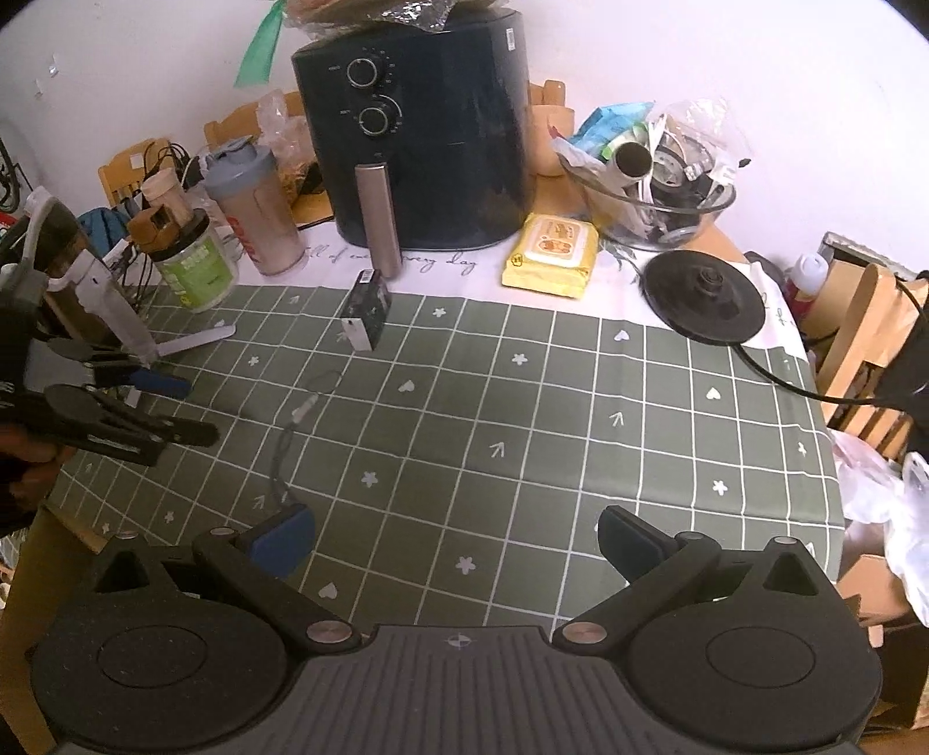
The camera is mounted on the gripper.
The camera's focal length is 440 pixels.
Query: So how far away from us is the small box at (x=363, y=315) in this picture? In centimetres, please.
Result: 40.5
